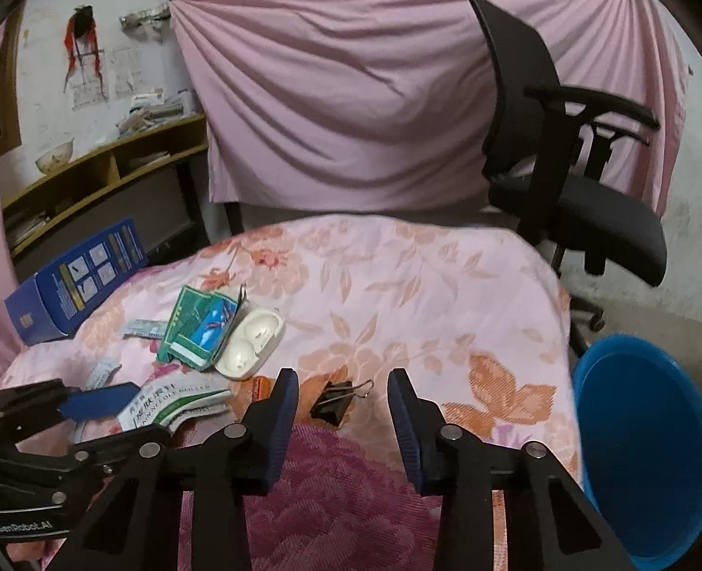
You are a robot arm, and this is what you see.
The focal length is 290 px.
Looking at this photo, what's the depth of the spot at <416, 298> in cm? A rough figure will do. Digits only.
21
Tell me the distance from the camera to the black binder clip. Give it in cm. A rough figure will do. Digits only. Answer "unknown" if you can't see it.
14
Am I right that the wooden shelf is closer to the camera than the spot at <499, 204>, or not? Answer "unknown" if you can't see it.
No
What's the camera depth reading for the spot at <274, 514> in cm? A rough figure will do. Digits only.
9
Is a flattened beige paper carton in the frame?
No
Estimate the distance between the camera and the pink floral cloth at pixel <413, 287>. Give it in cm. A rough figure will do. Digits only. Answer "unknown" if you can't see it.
22
